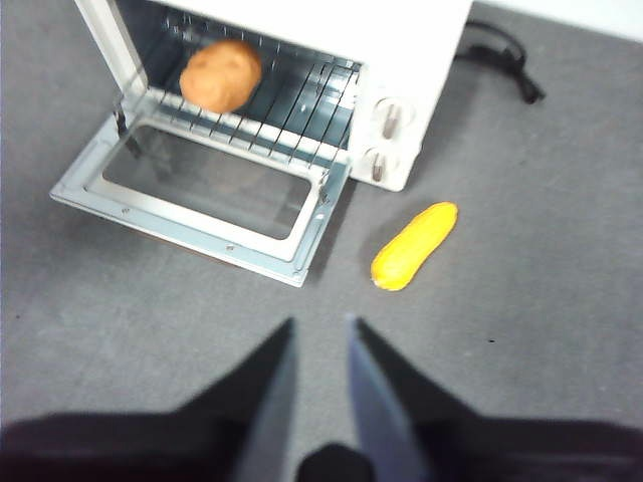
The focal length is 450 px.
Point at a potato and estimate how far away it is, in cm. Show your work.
Pixel: (221, 75)
Opposite edges: (201, 108), (243, 40)
Size in the image = √((243 − 201)² + (108 − 40)²) = 80 px
Real size ≈ 8.2 cm
Depth = focal length × real size / size in the image = 450 × 8.2 / 80 = 46.1 cm
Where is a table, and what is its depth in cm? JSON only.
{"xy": [563, 251], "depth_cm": 54.2}
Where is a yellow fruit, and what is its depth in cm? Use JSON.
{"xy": [414, 245], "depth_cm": 49.1}
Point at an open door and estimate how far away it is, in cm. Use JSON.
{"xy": [196, 191], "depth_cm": 55.1}
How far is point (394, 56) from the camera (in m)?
0.374
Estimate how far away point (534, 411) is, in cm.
46.5
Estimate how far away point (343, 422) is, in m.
0.453
